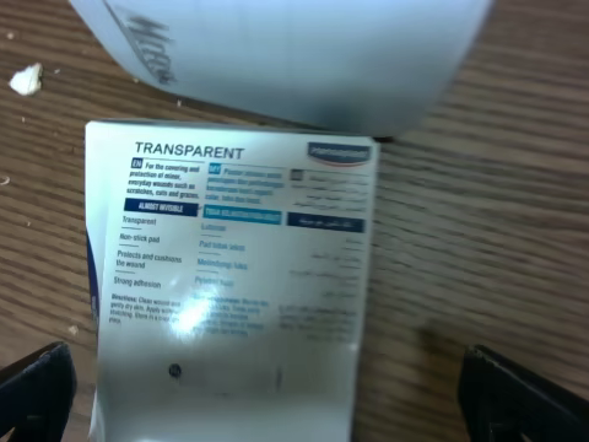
1. Tell me the distance from the camera to the spot at x=219, y=285.
Options: 160 millimeters | 97 millimeters
97 millimeters
2. Which is at less depth: the spot at x=497, y=65 or the spot at x=273, y=135?
Options: the spot at x=497, y=65 | the spot at x=273, y=135
the spot at x=273, y=135
3. Let me know the depth of the spot at x=542, y=158.
Options: 27 millimeters | 268 millimeters | 124 millimeters | 57 millimeters
124 millimeters
4. Report the depth value at the spot at x=361, y=310.
Options: 191 millimeters | 51 millimeters | 98 millimeters
98 millimeters
